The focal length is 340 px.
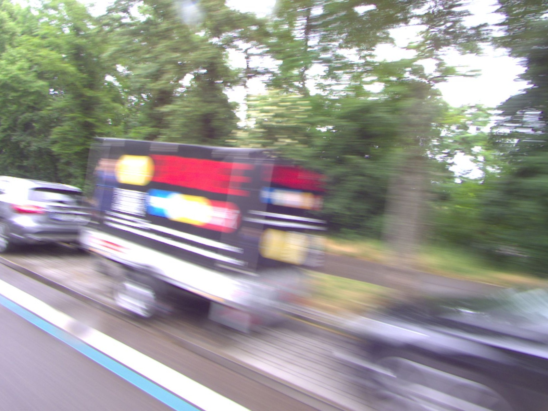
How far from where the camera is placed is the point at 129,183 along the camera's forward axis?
15.4 feet

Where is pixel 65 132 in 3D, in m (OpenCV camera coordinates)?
(-12.18, -4.09, 20.05)

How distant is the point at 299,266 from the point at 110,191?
2937 mm

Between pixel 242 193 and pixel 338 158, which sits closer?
pixel 242 193

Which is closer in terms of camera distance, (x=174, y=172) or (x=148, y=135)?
(x=174, y=172)

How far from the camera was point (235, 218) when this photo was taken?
11.8ft

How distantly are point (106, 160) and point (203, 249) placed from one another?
2.24 m

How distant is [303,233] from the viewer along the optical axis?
14.8ft

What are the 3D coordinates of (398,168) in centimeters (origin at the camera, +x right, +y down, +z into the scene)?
(432, -122, 1172)

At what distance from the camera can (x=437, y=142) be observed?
5212 mm

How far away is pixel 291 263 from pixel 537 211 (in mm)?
7216

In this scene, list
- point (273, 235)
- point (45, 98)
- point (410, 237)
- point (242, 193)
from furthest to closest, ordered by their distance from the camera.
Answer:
point (45, 98) > point (410, 237) > point (273, 235) > point (242, 193)

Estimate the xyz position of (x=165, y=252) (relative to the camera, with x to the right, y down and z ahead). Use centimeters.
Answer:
(-136, 57, 422)

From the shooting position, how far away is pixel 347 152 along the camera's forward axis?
13.9m

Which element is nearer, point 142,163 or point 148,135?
point 142,163

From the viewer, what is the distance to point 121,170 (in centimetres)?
492

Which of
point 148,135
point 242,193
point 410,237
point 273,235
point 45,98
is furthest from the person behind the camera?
point 45,98

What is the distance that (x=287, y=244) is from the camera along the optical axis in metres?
4.23

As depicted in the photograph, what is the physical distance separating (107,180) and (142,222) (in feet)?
3.61

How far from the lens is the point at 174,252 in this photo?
4020mm

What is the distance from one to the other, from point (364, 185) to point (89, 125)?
18.0 m

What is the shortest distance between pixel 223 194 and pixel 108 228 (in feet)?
7.05

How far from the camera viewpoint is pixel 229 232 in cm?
364
